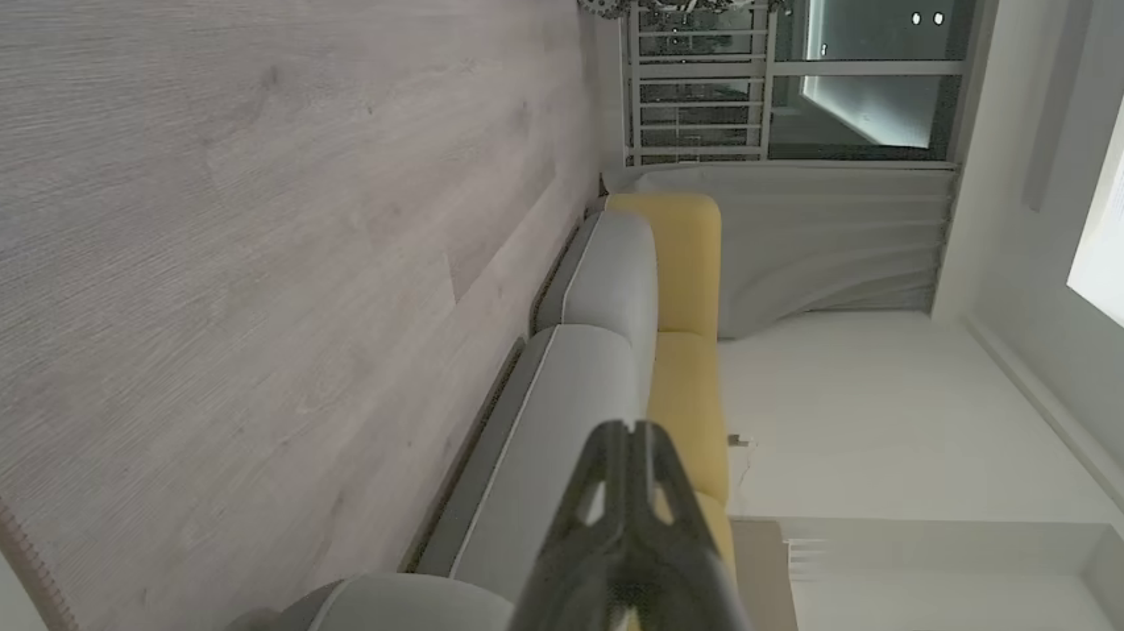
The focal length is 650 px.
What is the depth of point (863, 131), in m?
3.937
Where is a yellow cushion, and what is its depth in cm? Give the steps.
Location: (681, 214)
Endpoints: (664, 194), (664, 329)
Size in pixels = 329 - 194 = 135 px
Actual size ~ 64.2 cm
Distance from the camera = focal length * actual size / size in pixels = 650 * 64.2 / 135 = 309.1 cm
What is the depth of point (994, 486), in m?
2.709
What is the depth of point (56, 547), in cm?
49.8
